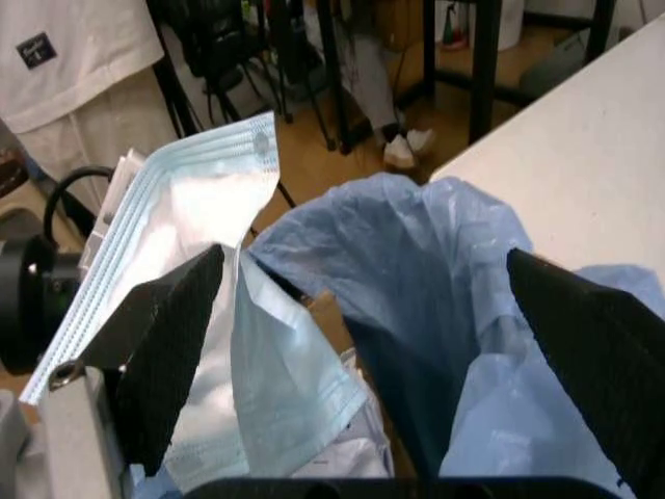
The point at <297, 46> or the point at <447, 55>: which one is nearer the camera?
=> point at <297, 46>
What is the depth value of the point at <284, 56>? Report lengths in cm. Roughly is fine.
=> 176
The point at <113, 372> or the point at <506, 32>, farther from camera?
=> point at <506, 32>
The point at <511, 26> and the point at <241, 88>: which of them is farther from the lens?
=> point at <241, 88>
